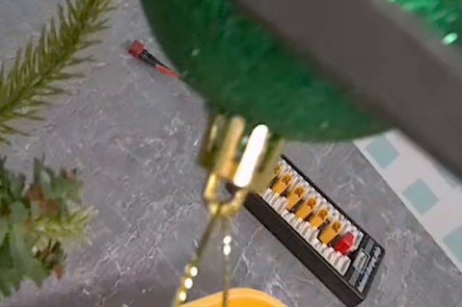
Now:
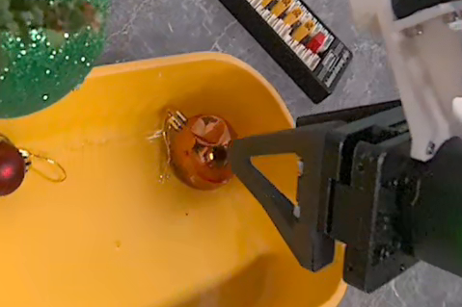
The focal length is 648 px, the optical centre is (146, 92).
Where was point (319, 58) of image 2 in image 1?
[349, 259]
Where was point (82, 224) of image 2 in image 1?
out of view
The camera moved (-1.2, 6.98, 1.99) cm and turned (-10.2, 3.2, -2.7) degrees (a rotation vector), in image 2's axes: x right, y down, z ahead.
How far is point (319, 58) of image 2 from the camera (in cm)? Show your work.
In image 1: (349, 259)
Lens distortion: small, but non-square pixels can throw off triangulation
Estimated depth ≈ 56.8 cm
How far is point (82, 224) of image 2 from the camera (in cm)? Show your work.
In image 1: out of view, so can't triangulate
Estimated depth ≈ 38.7 cm
